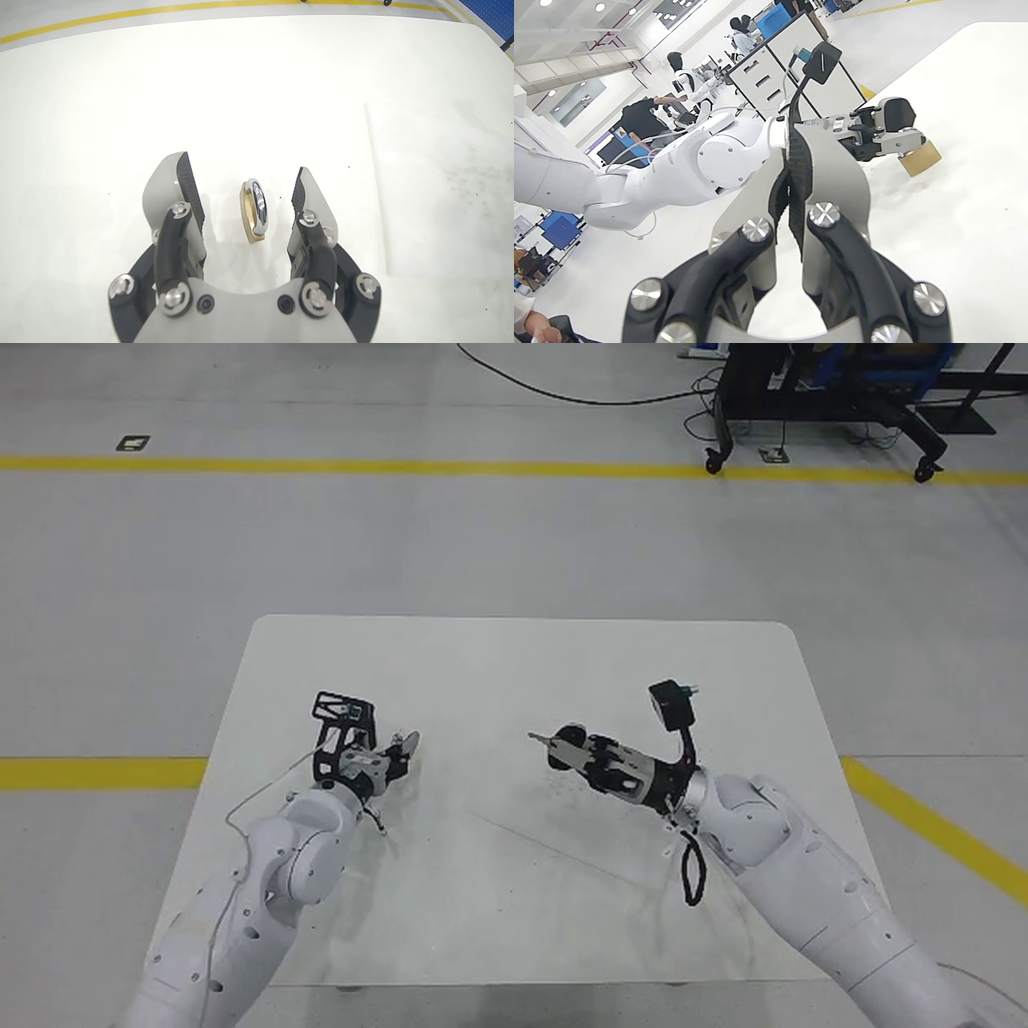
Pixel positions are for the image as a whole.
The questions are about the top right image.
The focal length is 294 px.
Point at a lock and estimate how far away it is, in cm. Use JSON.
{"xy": [922, 156], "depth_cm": 36.6}
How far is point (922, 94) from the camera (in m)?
0.518
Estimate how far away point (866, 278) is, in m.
0.069
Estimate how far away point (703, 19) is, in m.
5.684
